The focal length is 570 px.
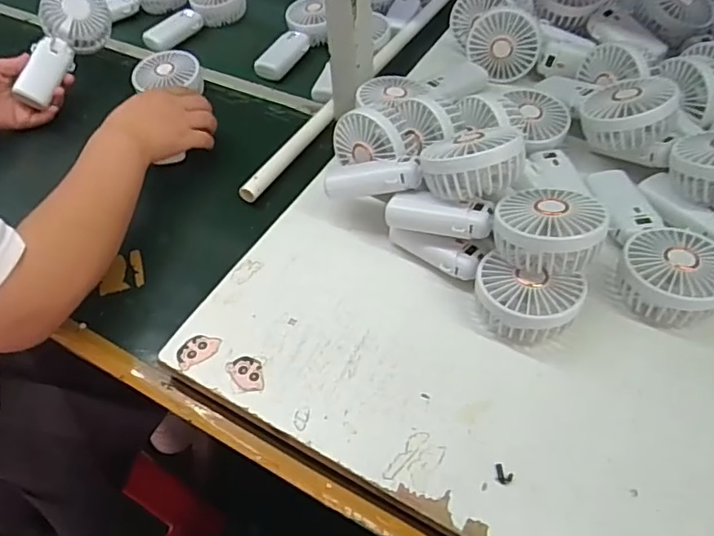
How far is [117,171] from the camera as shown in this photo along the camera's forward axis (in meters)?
0.57

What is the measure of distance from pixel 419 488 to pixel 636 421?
183 millimetres

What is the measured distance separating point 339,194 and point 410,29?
43.8 cm

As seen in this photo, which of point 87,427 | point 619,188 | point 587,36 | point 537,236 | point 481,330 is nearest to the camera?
point 537,236

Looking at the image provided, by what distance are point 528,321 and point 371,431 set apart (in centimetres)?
15.2

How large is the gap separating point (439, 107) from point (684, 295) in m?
0.28

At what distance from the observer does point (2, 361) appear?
57.1cm

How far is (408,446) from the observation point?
43.1 cm

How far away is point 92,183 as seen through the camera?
54.4 centimetres

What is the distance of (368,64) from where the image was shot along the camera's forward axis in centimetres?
67.5

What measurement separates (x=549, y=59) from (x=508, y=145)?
32.2 centimetres

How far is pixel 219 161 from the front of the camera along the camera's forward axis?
728 mm

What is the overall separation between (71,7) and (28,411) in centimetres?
53.7

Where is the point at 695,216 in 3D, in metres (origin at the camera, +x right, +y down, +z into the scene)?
(0.317, -0.047, 0.545)

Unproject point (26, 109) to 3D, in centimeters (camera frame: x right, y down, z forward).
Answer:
(-44.0, -21.1, 74.9)

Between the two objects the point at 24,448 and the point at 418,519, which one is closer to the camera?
the point at 418,519

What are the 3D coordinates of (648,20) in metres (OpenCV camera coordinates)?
(0.367, -0.311, 0.739)

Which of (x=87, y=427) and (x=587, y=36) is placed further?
(x=587, y=36)

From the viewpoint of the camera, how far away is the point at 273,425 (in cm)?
44.8

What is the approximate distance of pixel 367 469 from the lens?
1.375 ft

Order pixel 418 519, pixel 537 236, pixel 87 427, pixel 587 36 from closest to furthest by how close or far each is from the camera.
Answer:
1. pixel 418 519
2. pixel 537 236
3. pixel 87 427
4. pixel 587 36

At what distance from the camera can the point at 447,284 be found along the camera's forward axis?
1.768 ft

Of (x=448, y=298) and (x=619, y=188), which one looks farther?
(x=619, y=188)
